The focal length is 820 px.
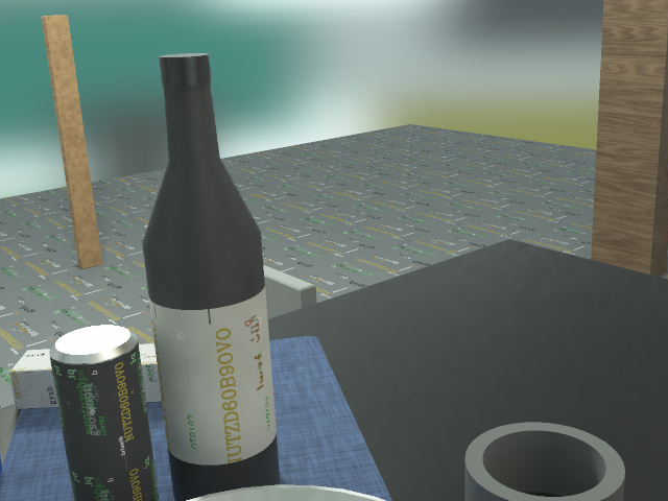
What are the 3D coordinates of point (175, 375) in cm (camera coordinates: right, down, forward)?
(-10.2, 8.0, 53.1)

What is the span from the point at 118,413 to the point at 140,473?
0.05 metres

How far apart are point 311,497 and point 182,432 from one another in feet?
0.33

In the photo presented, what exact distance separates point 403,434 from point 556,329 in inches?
10.07

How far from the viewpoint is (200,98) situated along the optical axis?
49.9 centimetres

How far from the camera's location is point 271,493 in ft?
1.66

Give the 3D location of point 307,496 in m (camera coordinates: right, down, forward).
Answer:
(-0.016, 0.150, 0.503)

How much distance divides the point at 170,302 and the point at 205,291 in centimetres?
2.4

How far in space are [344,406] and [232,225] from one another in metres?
0.25

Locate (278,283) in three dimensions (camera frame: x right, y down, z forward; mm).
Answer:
(-135, 80, 1995)

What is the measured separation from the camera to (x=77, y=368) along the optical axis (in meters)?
0.49

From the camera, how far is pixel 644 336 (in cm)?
79.7

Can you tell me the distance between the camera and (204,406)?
1.743 feet

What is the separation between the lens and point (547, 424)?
55.6cm

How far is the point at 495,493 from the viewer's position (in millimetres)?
484

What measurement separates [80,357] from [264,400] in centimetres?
12.5

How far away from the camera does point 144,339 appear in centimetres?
276.1

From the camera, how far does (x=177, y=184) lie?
19.93 inches
